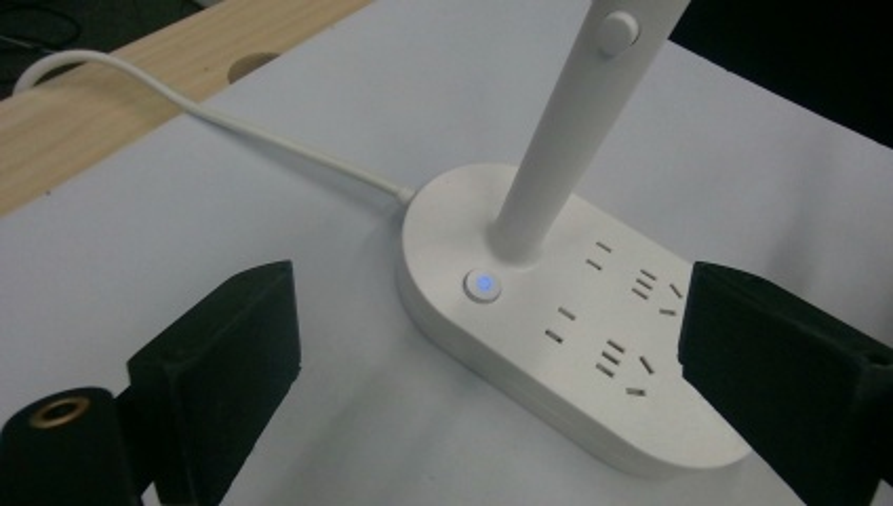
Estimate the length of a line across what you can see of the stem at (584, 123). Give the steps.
Real span ≈ 2.1 cm
Edges: (548, 101), (606, 136)
Span in the image = √((606 - 548)² + (136 - 101)²) = 68 px
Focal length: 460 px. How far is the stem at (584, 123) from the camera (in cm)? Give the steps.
Depth = focal length × real span / span in the image = 460 × 2.1 / 68 = 14.2 cm
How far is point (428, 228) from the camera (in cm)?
20.9
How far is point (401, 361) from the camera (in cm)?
20.5
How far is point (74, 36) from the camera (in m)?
1.260
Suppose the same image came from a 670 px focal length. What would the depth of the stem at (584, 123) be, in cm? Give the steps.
Depth = focal length × real span / span in the image = 670 × 2.1 / 68 = 20.7 cm
